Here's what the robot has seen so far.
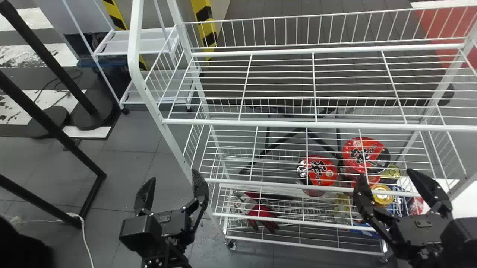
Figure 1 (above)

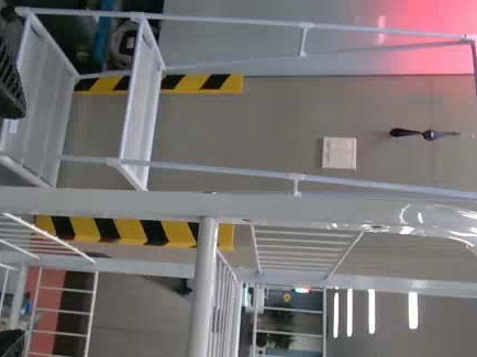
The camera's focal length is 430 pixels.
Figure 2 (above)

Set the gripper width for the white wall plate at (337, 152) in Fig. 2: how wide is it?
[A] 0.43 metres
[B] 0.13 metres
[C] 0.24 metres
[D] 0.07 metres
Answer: B
